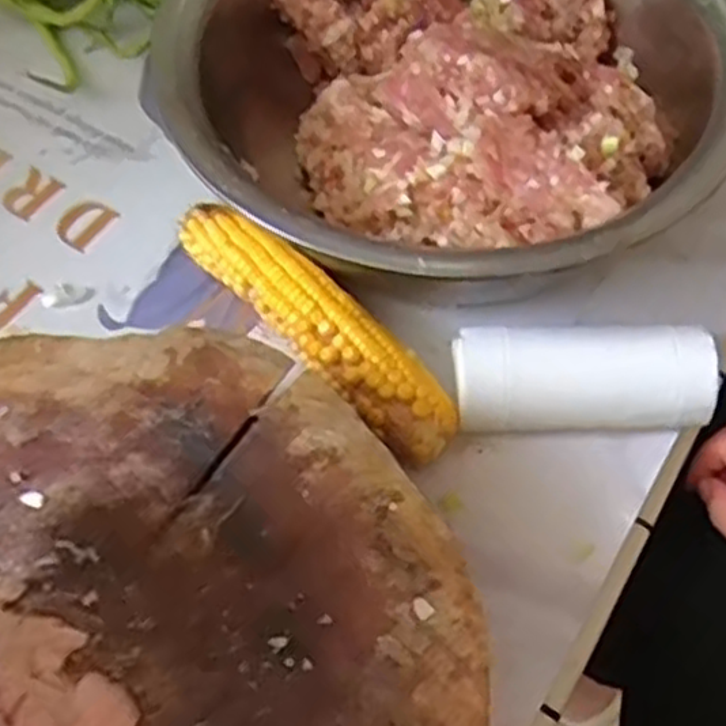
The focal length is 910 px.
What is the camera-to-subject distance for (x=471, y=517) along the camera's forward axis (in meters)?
0.43

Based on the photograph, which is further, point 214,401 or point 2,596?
point 214,401

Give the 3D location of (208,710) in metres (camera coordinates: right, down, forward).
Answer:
(-0.052, 0.117, 0.313)

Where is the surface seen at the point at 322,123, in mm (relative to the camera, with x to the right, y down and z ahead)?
(-23, -140, 527)

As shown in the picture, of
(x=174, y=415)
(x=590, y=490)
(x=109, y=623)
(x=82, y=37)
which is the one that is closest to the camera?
(x=109, y=623)

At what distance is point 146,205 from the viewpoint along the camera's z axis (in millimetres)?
541

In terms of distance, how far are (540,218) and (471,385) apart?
8.8 centimetres

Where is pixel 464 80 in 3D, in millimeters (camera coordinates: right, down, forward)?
(50, -140, 444)

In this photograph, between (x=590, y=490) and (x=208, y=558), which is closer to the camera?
(x=208, y=558)

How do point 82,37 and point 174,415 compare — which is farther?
point 82,37

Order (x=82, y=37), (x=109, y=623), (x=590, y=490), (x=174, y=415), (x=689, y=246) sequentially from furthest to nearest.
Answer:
1. (x=82, y=37)
2. (x=689, y=246)
3. (x=590, y=490)
4. (x=174, y=415)
5. (x=109, y=623)

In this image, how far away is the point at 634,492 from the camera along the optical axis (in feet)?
1.42

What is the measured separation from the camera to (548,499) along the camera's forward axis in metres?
0.44

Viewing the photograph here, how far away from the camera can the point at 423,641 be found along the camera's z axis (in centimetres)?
32.0

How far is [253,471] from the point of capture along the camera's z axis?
356 mm

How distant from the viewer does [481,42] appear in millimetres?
445

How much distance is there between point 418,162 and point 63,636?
0.27 metres

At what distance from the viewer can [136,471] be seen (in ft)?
1.18

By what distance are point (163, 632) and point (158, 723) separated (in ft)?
0.10

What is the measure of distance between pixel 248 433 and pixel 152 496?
0.04 meters

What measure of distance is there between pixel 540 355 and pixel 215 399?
15.5 cm

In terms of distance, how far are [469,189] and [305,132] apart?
140 millimetres

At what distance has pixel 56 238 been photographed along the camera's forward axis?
534mm
